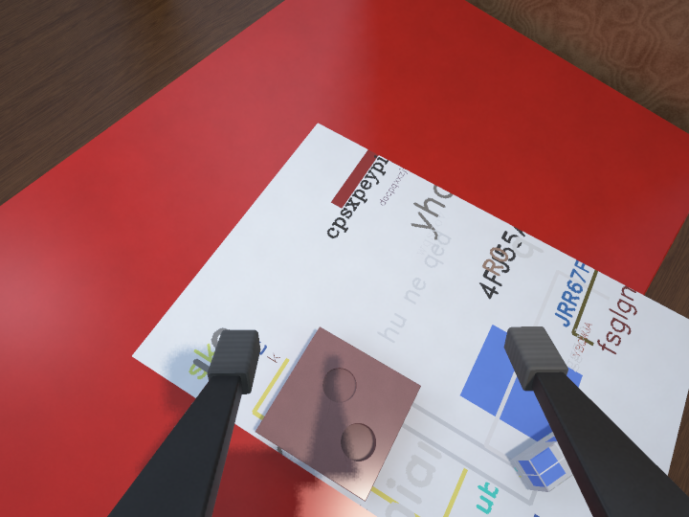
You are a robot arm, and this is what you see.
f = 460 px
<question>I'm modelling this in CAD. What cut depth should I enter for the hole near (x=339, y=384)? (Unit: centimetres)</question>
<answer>Approximately 0.4 centimeters</answer>
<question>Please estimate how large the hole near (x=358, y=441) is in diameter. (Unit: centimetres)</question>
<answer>Approximately 2.6 centimeters</answer>
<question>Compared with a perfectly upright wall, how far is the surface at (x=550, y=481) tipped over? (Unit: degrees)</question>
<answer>Approximately 89 degrees</answer>
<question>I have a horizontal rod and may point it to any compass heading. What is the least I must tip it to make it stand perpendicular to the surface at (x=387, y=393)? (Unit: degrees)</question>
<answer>Approximately 90 degrees</answer>
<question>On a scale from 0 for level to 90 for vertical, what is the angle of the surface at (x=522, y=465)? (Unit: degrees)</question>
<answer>Approximately 90 degrees</answer>
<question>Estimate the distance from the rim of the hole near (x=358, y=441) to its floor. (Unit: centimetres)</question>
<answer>Approximately 1.0 centimeters</answer>
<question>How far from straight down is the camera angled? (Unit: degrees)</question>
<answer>Approximately 24 degrees</answer>
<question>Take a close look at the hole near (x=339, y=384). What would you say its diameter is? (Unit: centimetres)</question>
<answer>Approximately 2.6 centimeters</answer>
